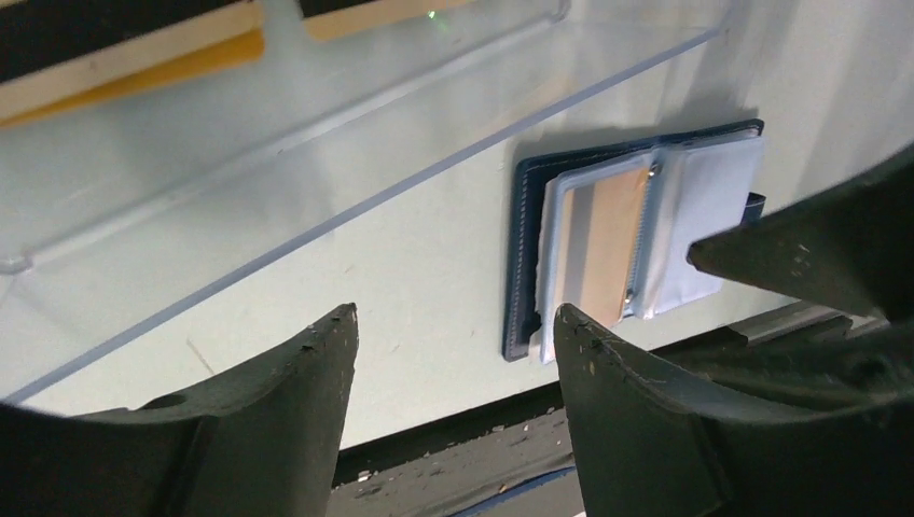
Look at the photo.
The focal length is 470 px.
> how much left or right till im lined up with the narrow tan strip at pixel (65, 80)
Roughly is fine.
9 centimetres left.
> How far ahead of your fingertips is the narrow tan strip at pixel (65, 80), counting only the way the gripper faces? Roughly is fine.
2 centimetres.
